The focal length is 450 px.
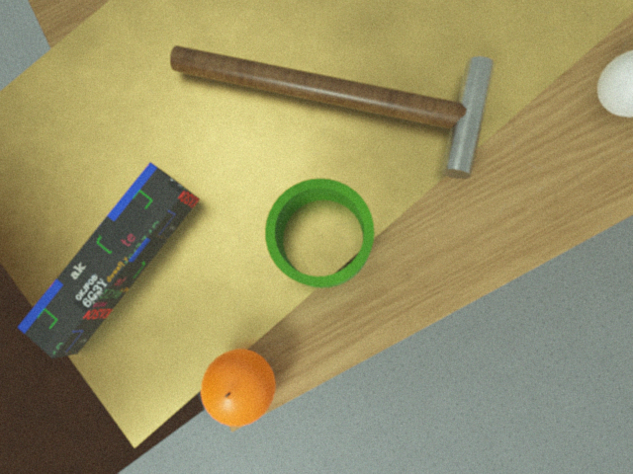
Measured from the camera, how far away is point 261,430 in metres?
1.123

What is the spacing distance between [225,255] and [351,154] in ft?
0.514

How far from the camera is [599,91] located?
1.331 feet

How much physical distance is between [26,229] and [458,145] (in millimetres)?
430

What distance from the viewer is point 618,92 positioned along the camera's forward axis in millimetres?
387

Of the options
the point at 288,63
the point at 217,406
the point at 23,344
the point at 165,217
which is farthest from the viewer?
the point at 23,344

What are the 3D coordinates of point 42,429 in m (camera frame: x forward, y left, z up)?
(0.622, 0.378, -0.265)

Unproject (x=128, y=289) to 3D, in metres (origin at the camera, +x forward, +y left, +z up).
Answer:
(0.437, 0.182, -0.051)

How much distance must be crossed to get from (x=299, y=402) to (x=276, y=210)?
855 millimetres

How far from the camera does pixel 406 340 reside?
1125 millimetres

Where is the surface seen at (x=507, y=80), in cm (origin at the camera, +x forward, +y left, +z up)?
(43.8, -18.5, 15.2)

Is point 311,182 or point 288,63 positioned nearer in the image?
point 311,182

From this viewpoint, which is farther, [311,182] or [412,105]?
[412,105]

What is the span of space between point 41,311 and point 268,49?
0.330 metres

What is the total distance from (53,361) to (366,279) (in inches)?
22.32

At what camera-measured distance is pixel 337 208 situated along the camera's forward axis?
1.421 feet

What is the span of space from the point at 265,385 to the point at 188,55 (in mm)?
318

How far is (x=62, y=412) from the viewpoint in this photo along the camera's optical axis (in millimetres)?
675

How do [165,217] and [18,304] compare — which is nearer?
[165,217]

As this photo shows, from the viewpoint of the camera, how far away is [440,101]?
1.362 feet

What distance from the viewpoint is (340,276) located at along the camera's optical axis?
376mm

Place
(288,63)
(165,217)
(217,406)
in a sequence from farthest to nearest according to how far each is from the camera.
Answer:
(288,63) → (165,217) → (217,406)

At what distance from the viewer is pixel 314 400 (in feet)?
3.683
